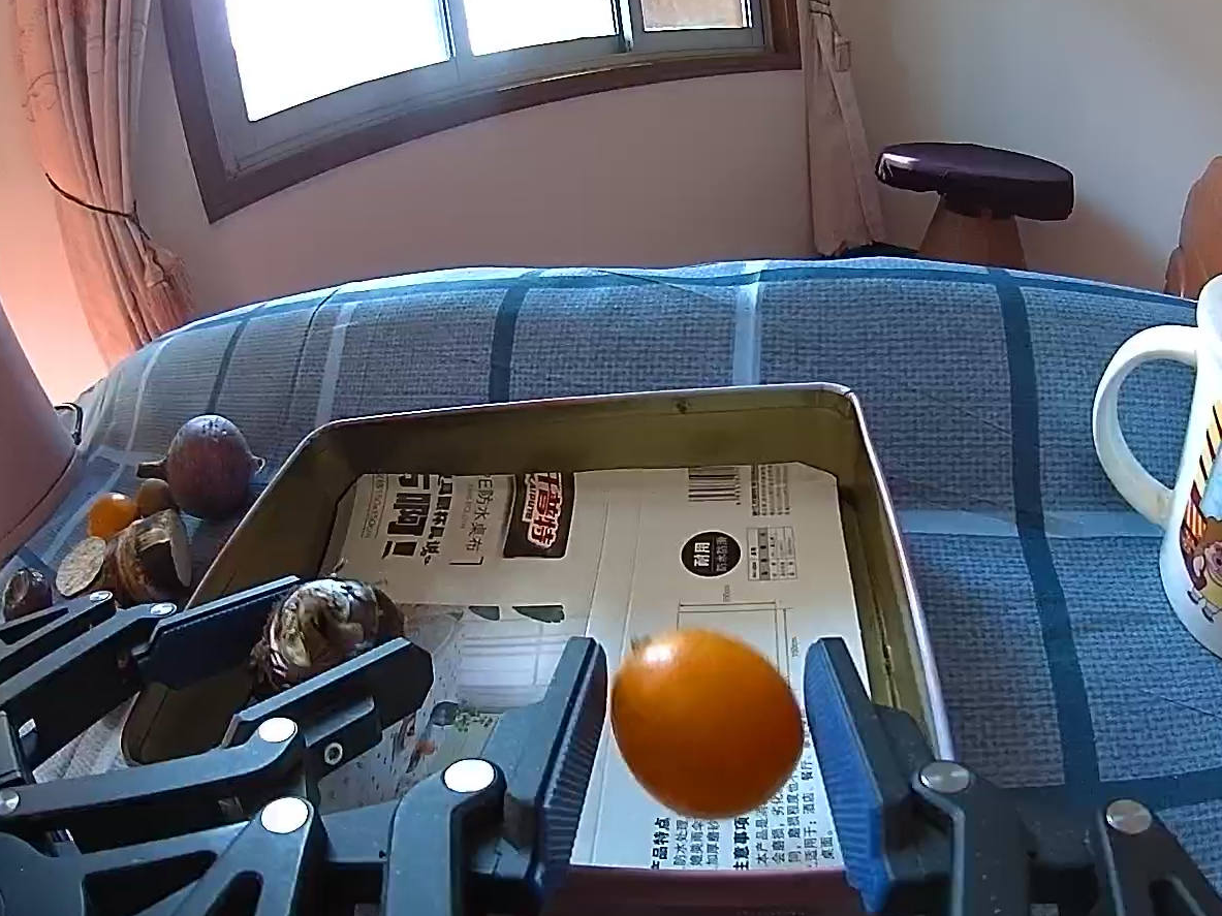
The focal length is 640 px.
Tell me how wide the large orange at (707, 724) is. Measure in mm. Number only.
35
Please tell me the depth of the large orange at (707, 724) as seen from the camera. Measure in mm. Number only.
108
